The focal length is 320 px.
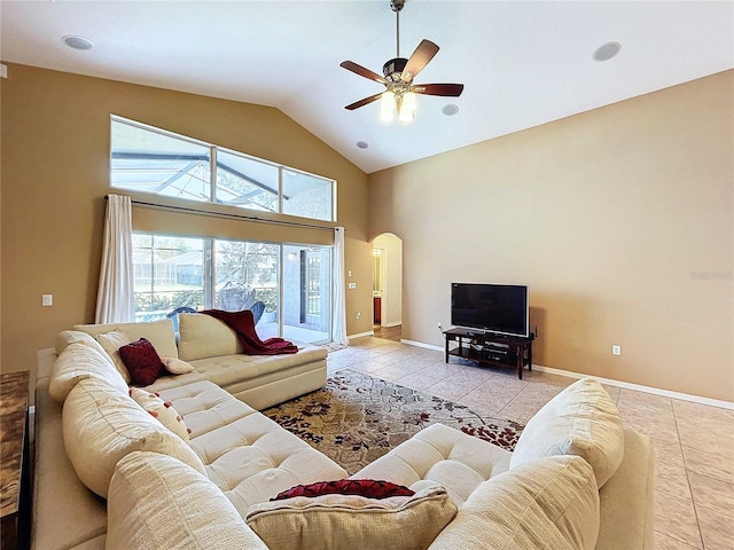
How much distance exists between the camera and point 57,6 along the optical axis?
241cm

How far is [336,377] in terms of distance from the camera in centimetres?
416

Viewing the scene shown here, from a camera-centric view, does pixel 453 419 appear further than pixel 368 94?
No

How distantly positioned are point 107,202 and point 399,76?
3.48 metres

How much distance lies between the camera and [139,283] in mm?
3947

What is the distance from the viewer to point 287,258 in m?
5.55

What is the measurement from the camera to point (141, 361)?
2.66 m

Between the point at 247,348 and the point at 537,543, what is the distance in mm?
3377

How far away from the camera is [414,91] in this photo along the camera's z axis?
2.82 meters

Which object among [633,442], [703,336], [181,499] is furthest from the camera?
[703,336]

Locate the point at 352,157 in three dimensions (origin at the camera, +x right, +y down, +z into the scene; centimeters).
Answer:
(-28, -233, 625)

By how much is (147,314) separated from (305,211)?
2.94 meters

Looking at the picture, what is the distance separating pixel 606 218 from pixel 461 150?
238cm

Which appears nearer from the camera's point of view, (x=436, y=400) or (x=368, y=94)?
(x=436, y=400)

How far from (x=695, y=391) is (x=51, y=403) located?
5600 millimetres

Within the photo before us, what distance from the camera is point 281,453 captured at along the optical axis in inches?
65.1

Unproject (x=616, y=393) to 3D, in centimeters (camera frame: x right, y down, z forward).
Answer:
(296, 141, 374)

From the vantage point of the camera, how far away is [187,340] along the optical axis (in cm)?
326

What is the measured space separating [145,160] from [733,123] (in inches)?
262

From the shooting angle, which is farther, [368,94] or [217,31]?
[368,94]

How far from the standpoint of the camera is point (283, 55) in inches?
140

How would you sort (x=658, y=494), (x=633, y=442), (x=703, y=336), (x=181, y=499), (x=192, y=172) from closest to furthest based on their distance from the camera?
(x=181, y=499), (x=633, y=442), (x=658, y=494), (x=703, y=336), (x=192, y=172)

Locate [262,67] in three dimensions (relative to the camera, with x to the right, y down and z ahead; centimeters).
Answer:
(-125, -249, 377)
